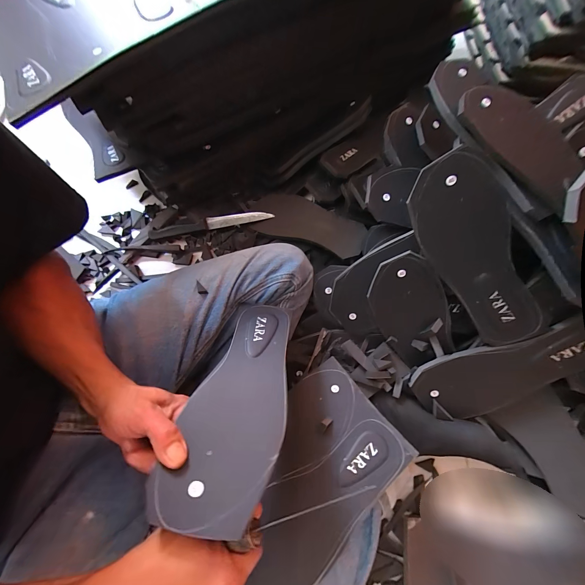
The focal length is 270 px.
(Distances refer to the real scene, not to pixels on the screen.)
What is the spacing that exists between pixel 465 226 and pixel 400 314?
5.76 inches

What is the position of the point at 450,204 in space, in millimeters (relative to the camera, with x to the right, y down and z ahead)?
(195, -109, 327)

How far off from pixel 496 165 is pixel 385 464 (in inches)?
15.16

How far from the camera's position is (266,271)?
1.288ft

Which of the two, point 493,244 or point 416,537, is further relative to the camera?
point 416,537

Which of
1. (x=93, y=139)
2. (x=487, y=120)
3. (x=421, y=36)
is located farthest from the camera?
(x=421, y=36)

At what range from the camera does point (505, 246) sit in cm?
32.5

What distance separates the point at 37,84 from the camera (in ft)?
1.01

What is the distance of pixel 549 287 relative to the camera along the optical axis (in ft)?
1.11

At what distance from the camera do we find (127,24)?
2.093 feet

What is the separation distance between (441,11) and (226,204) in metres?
0.60

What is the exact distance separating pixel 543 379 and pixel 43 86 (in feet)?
2.38

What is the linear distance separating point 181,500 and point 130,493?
0.15 meters

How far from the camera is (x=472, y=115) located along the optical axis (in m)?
0.33

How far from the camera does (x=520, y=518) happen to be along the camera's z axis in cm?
37.6

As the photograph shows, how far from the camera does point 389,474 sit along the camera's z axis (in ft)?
1.09

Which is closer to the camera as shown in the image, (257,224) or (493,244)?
(493,244)

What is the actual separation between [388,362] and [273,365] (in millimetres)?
203

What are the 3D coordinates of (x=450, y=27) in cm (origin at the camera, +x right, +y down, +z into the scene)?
(36.3, -60.8, 60.7)

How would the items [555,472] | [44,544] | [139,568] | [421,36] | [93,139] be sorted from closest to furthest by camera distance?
1. [139,568]
2. [44,544]
3. [555,472]
4. [93,139]
5. [421,36]

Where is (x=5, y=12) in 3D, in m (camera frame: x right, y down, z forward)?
(-0.412, -0.402, 0.381)

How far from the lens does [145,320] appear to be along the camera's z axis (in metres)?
0.38

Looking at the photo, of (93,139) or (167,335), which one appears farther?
(93,139)
